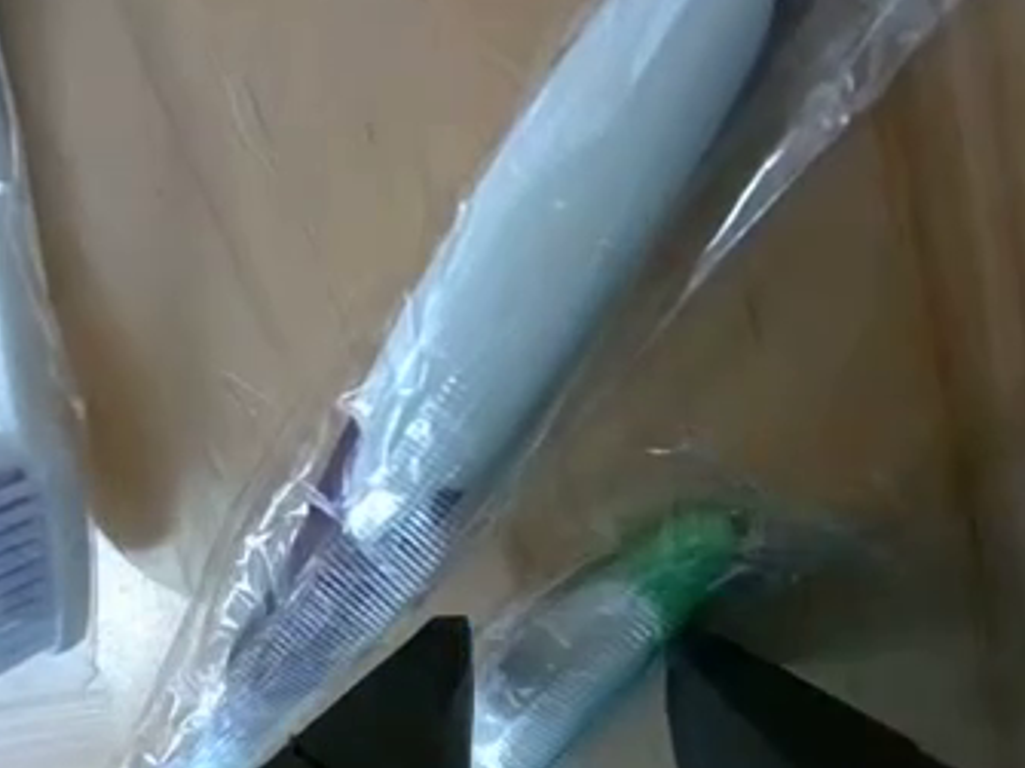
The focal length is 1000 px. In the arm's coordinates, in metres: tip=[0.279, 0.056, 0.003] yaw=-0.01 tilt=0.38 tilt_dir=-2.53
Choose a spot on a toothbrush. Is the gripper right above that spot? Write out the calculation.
Toothbrush: pixel (7, 558)
Spot straight below the gripper: (574, 662)
Offset right in the image ≈ -0.062 m
Offset up in the image ≈ 0.010 m
Image right, in the arm's axes = (cos(yaw), sin(yaw)) = (cos(-0.01), sin(-0.01)) = (1.000, -0.010)
Image up, in the arm's axes = (-sin(yaw), cos(yaw)) = (0.010, 1.000)
Move = offset right × image right + offset up × image up = -0.062 × (1.000, -0.010) + 0.010 × (0.010, 1.000) = (-0.062, 0.011) m
New position = tip + move = (0.279, 0.056) + (-0.062, 0.011) = (0.217, 0.067) m
Distance to move = √((-0.062)² + 0.011²) = 0.063 m
Lined up (within 0.02 m)? 0.063 ≥ 0.02, so no
